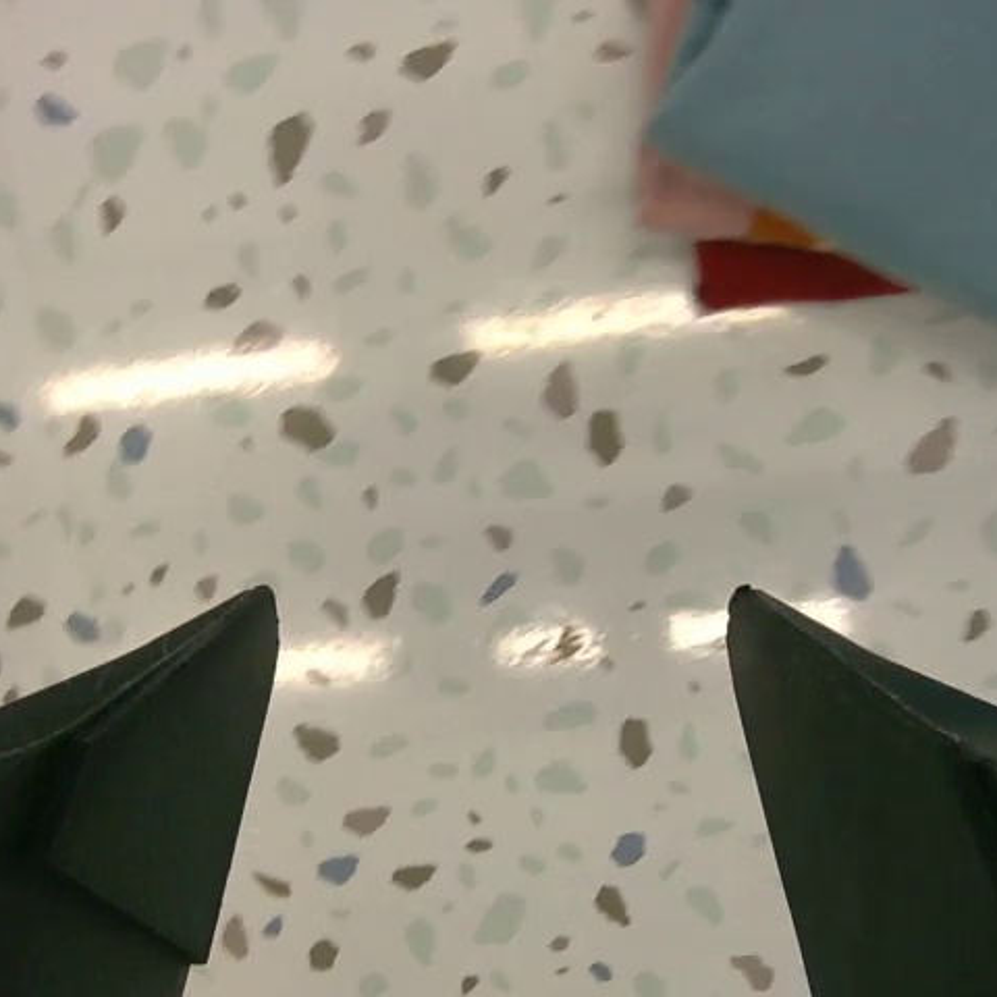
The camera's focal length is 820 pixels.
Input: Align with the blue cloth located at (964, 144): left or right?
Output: Right
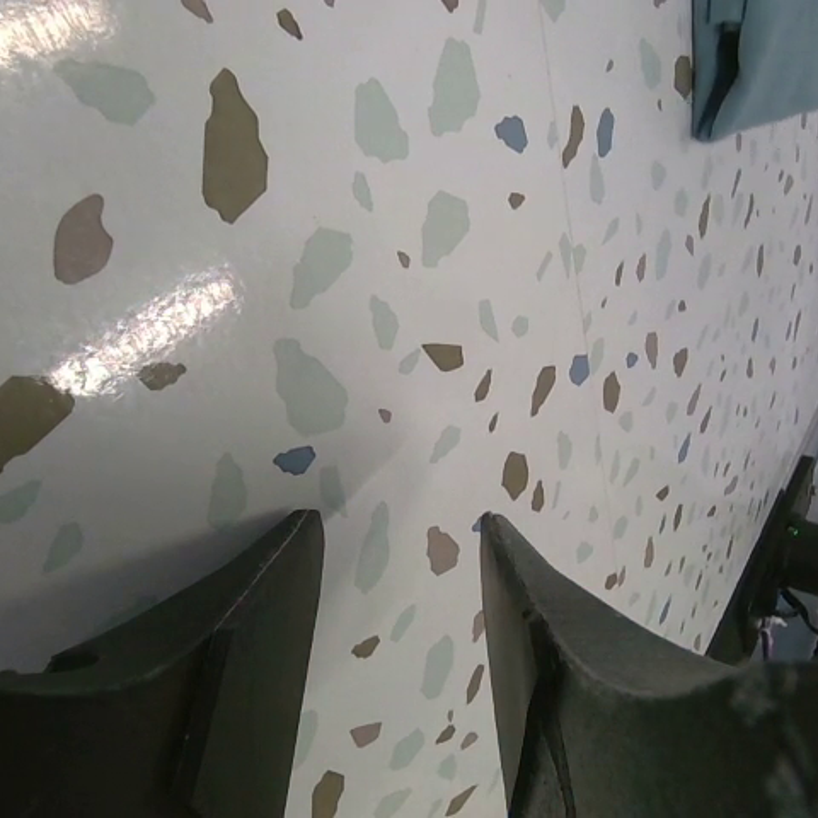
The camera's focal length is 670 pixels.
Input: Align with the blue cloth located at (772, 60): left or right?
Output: Right
